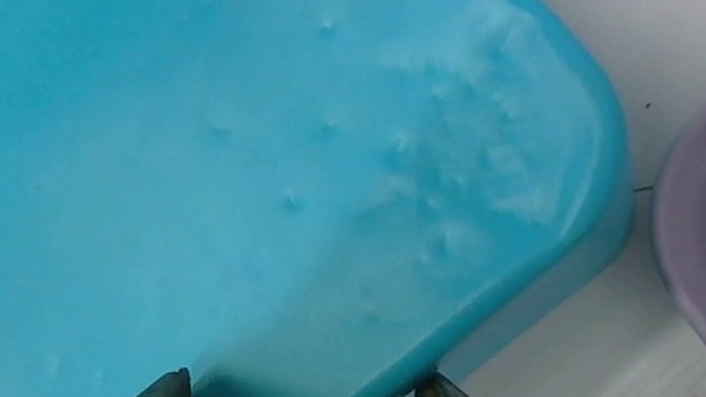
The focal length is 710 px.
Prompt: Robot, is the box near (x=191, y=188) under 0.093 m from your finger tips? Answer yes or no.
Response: Yes.

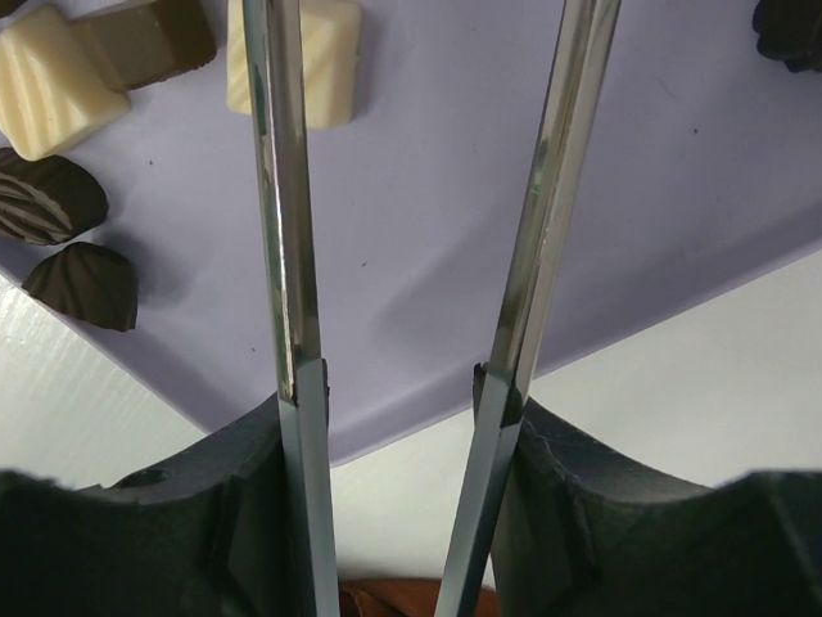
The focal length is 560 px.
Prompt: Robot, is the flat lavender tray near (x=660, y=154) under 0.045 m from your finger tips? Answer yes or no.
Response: No.

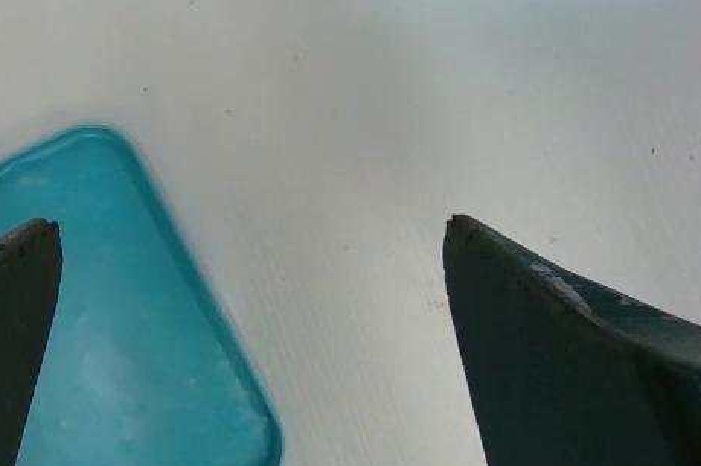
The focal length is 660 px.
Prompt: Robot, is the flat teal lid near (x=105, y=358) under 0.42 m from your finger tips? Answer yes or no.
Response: Yes.

